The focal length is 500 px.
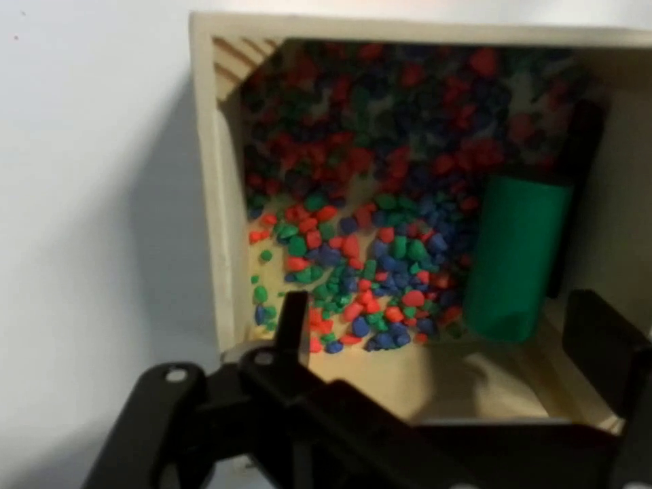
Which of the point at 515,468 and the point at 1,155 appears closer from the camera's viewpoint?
the point at 515,468

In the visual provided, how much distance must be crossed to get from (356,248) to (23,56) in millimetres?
125

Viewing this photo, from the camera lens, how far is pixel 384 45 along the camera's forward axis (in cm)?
15.9

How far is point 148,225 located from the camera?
18.5 cm

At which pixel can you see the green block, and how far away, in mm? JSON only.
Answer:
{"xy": [517, 258], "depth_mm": 166}

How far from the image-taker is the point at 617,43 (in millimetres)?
110

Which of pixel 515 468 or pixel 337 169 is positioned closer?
pixel 515 468

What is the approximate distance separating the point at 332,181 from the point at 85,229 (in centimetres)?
9.1

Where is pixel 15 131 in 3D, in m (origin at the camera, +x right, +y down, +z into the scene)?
(-0.102, -0.037, 0.170)

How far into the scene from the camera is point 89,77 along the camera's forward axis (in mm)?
164

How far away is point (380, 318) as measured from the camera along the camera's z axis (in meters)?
0.199

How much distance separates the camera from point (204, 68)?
0.105 m

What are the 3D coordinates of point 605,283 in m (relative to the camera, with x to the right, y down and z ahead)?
(0.094, 0.013, 0.164)

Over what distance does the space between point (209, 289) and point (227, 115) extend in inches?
3.48

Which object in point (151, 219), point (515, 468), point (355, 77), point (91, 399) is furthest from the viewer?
point (91, 399)

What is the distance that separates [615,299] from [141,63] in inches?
6.73

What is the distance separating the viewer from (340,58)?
16.1 centimetres

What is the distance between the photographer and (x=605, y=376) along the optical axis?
13.0cm
